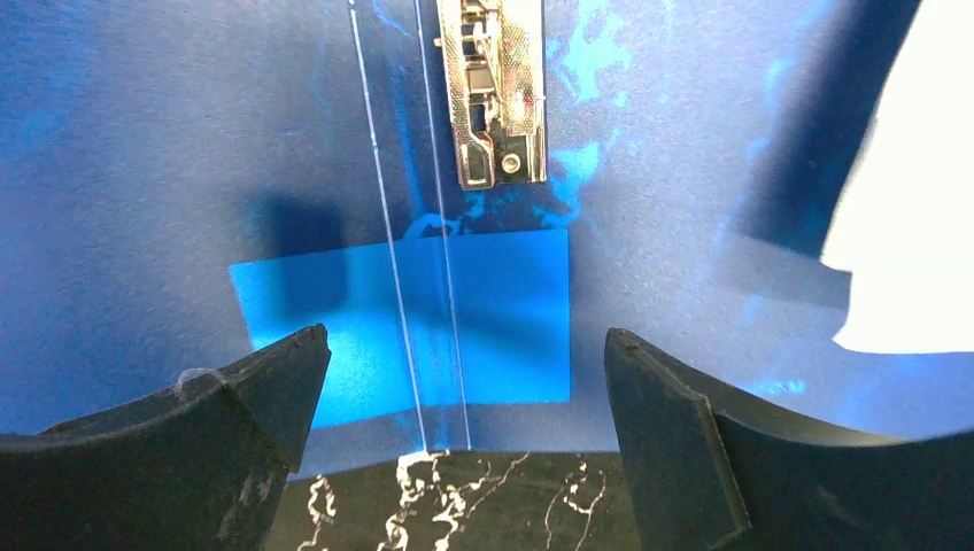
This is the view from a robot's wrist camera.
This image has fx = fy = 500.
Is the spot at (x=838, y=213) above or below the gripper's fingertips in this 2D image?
above

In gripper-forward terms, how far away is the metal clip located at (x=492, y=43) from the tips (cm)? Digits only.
6.1

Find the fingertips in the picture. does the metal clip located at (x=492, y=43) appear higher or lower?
higher

